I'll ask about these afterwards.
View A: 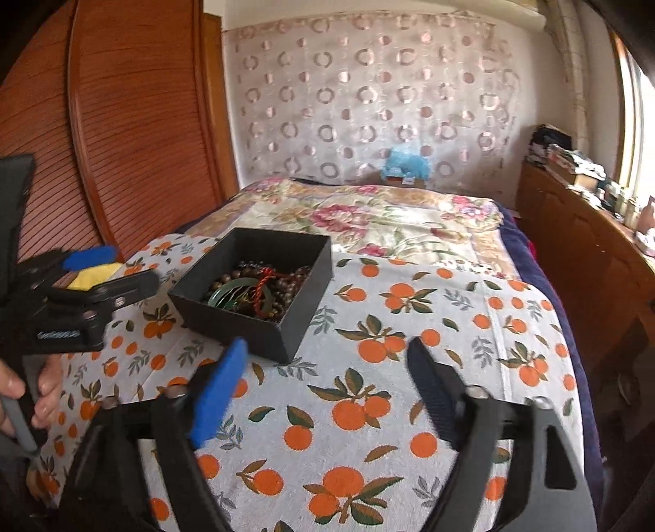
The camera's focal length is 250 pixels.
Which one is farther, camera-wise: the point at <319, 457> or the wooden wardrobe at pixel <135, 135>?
wooden wardrobe at pixel <135, 135>
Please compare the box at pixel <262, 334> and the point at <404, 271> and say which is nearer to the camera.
box at pixel <262, 334>
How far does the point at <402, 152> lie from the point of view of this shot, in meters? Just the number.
1.759
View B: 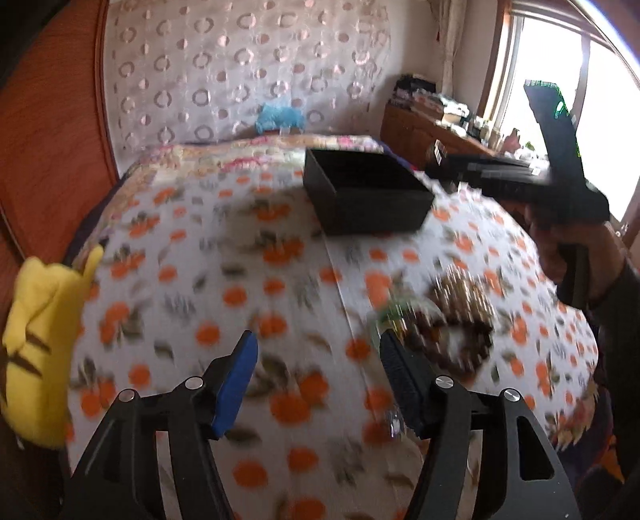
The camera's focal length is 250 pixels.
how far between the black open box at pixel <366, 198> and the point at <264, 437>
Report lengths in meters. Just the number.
0.222
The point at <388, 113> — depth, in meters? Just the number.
1.884
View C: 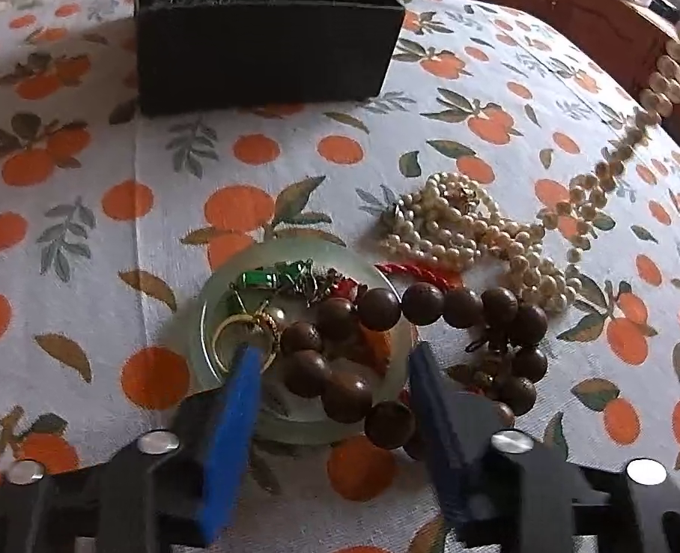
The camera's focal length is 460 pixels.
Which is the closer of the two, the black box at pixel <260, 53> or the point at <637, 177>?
black box at pixel <260, 53>
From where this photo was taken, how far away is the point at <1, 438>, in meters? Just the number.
0.106
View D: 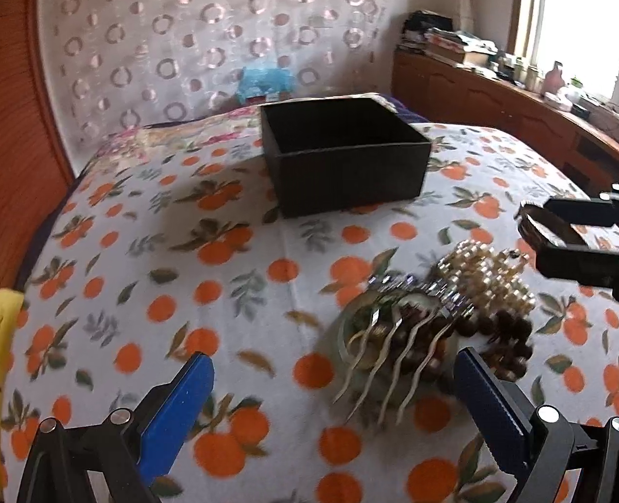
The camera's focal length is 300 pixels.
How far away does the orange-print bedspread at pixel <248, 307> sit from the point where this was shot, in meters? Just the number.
0.181
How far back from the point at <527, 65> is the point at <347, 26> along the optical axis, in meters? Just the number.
0.493
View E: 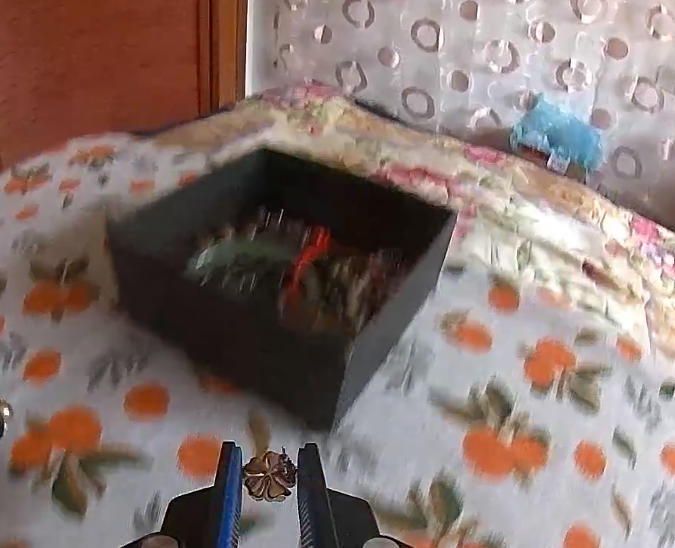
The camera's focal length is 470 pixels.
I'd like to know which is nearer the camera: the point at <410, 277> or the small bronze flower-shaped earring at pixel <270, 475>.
small bronze flower-shaped earring at pixel <270, 475>
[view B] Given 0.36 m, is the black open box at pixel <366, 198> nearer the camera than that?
Yes.
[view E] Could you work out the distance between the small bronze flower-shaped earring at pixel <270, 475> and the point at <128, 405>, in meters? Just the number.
0.107
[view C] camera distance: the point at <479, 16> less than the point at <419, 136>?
No.
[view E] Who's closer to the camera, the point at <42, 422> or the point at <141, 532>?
point at <141, 532>
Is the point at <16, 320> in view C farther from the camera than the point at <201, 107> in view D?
No.
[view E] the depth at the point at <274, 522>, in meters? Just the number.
0.155
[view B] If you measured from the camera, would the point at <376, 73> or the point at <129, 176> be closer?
point at <129, 176>
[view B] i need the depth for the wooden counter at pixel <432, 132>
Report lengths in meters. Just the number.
1.485
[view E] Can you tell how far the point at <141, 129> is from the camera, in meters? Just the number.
1.122
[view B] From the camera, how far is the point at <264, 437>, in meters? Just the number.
0.129
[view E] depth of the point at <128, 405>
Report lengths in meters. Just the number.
0.187
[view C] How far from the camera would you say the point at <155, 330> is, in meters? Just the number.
0.140
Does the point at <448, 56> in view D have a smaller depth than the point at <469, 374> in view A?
No.
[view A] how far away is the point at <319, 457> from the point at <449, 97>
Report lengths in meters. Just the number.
2.087
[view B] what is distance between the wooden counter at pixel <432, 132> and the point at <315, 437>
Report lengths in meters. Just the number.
1.971
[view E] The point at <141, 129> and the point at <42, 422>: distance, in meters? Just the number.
1.122
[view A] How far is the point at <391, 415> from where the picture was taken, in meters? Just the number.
0.170
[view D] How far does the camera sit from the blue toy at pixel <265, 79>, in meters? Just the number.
1.765
